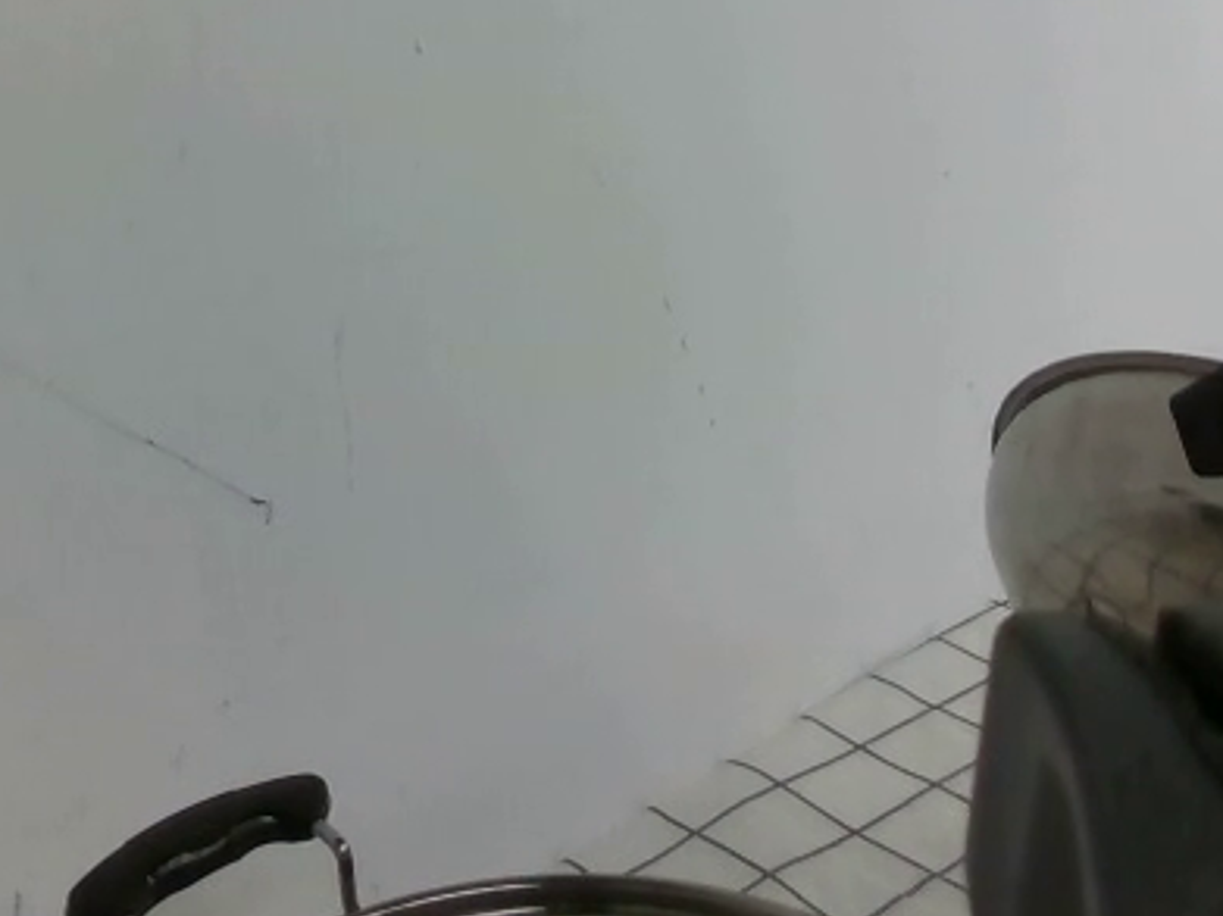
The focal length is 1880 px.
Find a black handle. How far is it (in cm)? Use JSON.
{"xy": [220, 830], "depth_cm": 53.0}
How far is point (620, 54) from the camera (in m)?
0.69
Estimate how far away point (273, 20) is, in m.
0.60
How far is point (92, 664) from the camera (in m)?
0.62
